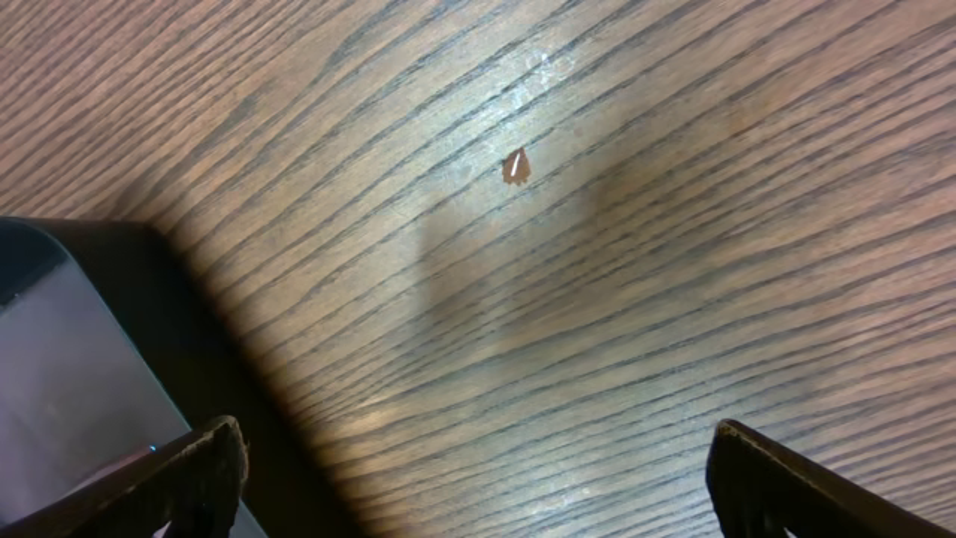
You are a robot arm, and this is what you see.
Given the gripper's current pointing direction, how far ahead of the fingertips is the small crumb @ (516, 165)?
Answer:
3.4 in
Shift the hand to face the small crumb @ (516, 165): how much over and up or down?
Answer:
0.5 in to the right, 1.4 in up
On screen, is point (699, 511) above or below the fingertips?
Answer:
below
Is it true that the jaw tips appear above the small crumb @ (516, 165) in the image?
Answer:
no
